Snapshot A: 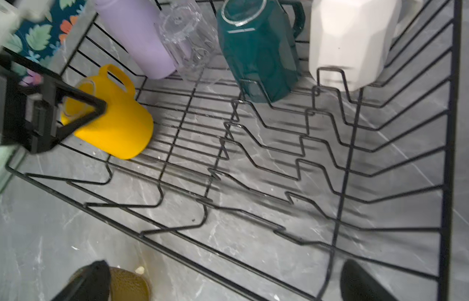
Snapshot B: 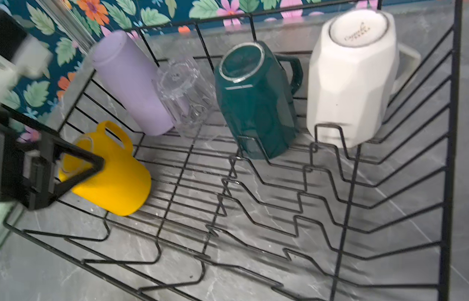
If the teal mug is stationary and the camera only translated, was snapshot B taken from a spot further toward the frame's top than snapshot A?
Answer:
Yes.
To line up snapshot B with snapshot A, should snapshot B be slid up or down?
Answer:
Up.
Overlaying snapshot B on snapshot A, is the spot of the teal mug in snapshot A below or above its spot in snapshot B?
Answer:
Above.
